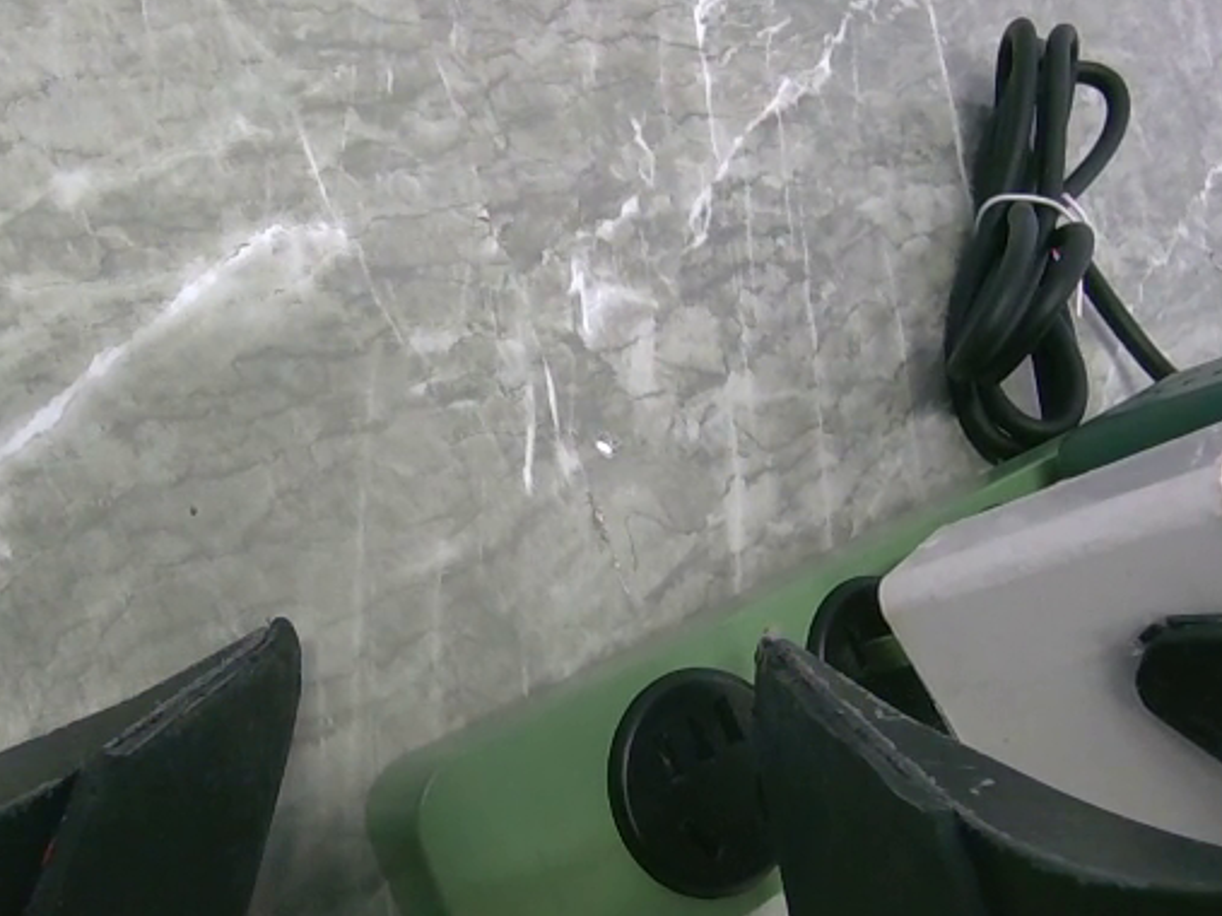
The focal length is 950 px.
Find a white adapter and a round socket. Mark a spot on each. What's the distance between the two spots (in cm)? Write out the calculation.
White adapter: pixel (1023, 608), depth ≈ 13.5 cm
Round socket: pixel (685, 794), depth ≈ 15.0 cm
Offset across the image ≈ 5.6 cm
Depth offset = 15.0 - 13.5 = 1.5 cm
Straight-line distance = sqrt(offset across the image^2 + depth offset^2) = sqrt(5.6^2 + 1.5^2) = 5.8 cm
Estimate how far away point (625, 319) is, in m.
0.219
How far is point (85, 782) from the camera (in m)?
0.086
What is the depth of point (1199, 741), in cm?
11.9
